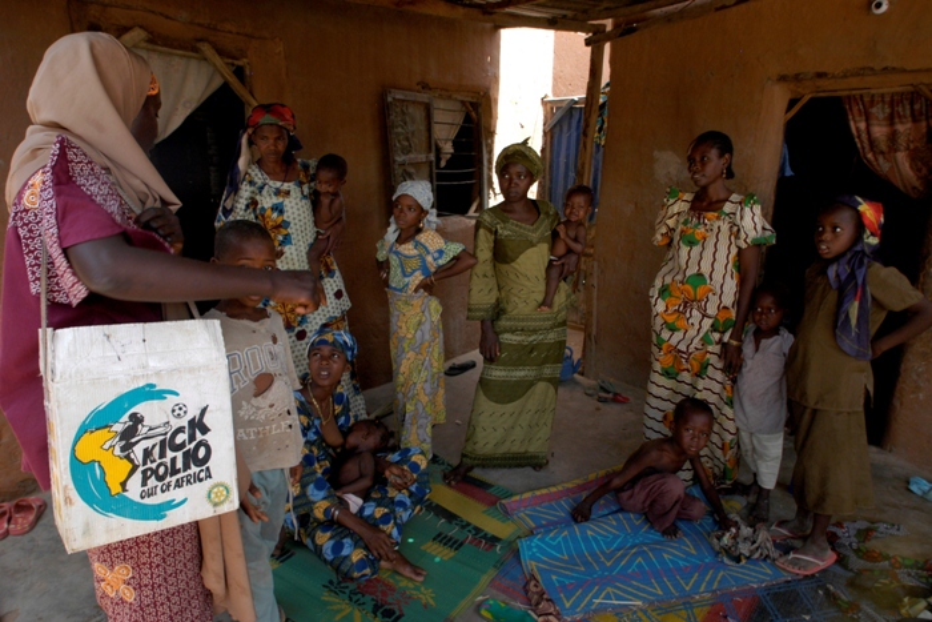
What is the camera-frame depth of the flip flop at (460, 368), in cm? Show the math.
Opposite edges: (444, 371), (476, 365)
Physical size across the view ~ 30.3 cm
Size in the image = sqrt((476 - 444)**2 + (371 - 365)**2) = 33 px
Focal length ~ 580 px
Distance = focal length * physical size / size in the image = 580 * 30.3 / 33 = 532.5 cm
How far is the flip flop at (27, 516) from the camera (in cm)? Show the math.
Opposite edges: (27, 496), (27, 533)
Physical size across the view ~ 19.2 cm
Size in the image = 533 - 496 = 37 px
Distance = focal length * physical size / size in the image = 580 * 19.2 / 37 = 301.0 cm
